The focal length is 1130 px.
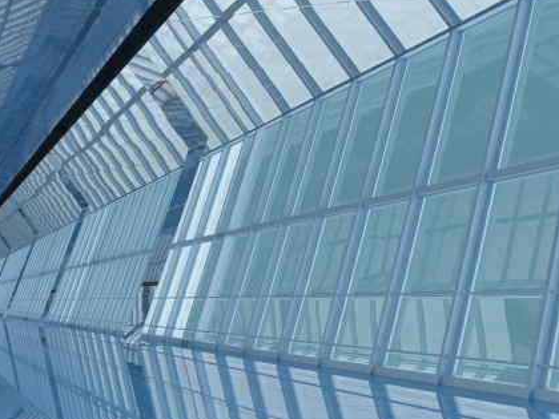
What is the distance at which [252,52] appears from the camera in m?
14.6

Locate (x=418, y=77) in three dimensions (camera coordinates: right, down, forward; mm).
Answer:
(4752, -4447, 38675)

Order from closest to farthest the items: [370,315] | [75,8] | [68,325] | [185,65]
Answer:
[75,8] < [185,65] < [370,315] < [68,325]

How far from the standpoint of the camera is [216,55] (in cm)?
1436

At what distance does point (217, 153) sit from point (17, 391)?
1430cm

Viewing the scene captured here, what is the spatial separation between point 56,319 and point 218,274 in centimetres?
1967

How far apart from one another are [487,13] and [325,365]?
540cm

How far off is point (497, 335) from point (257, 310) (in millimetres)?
16490

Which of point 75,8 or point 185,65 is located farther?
point 185,65

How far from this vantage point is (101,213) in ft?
143

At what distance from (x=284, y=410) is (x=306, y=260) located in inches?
367

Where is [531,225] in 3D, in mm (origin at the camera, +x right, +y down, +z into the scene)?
(8109, 411, 37538)

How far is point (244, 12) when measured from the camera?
11911mm

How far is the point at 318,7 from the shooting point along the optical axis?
40.5 ft

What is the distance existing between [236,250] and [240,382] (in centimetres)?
2701

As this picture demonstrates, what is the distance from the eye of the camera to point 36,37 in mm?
13259

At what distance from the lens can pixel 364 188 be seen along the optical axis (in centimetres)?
1718

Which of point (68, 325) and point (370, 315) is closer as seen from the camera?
point (370, 315)

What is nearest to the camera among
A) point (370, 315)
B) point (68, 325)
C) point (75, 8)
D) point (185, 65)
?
point (75, 8)

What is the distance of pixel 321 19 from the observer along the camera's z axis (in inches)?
516

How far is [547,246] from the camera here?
37.8 metres

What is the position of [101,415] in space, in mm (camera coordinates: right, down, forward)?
(-1320, 1458, 9110)
